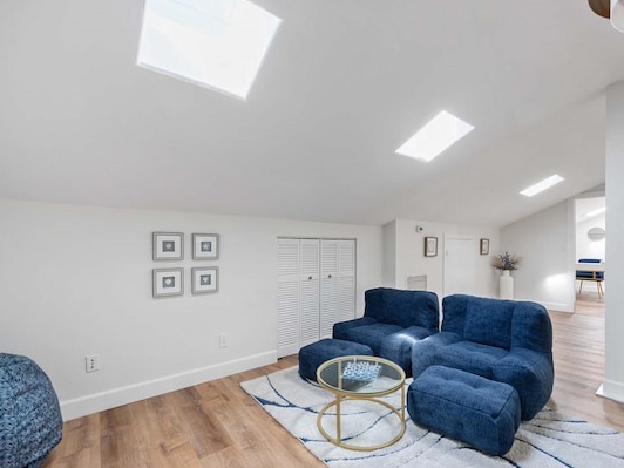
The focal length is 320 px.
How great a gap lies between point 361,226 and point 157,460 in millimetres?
3411

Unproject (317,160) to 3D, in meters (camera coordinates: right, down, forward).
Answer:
(0.05, -0.65, 2.85)

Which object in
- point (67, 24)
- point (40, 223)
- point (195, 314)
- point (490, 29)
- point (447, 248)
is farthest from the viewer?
point (447, 248)

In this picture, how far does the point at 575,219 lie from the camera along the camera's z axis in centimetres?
603

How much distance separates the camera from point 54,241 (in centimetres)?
251

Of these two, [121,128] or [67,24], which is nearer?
[67,24]

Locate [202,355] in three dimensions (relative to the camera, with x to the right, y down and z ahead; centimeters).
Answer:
(-105, 118, 317)

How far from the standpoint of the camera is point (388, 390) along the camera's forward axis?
2077mm

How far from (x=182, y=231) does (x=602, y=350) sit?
5007 mm

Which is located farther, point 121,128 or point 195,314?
point 195,314

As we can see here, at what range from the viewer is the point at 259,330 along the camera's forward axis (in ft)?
11.7

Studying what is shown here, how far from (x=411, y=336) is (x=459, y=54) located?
2.48m

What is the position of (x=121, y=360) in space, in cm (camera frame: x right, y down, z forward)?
(-158, 106, 276)

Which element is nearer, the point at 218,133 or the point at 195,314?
the point at 218,133

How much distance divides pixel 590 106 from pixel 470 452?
3.29 metres

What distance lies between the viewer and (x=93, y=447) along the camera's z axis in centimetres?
216

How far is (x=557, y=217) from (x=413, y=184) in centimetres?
439

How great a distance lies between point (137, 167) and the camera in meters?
2.40

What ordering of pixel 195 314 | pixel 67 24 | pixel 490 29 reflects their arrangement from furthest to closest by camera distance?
pixel 195 314, pixel 490 29, pixel 67 24

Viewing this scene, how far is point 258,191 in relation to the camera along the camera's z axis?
3.10m

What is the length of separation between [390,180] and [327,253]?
1.29 meters

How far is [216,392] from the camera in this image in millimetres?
2928

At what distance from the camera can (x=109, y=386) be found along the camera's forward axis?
106 inches
